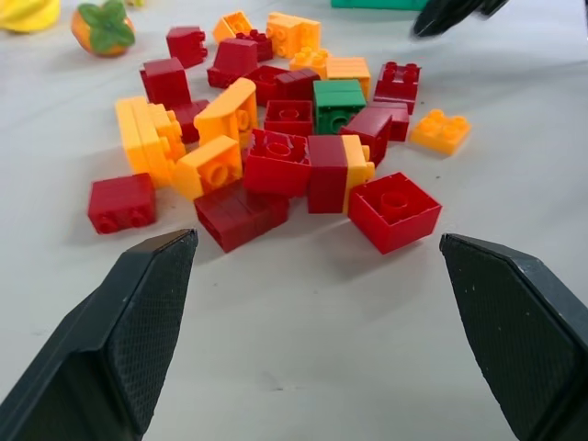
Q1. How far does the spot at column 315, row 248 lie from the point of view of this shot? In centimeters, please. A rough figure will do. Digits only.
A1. 18

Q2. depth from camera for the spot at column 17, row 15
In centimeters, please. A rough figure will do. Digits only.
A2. 39

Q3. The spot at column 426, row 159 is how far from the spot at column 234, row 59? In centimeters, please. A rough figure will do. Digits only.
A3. 17

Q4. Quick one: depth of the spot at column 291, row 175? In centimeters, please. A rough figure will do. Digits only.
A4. 18

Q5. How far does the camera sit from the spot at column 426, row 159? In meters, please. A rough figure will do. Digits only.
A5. 0.23

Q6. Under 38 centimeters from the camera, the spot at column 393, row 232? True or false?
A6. True.

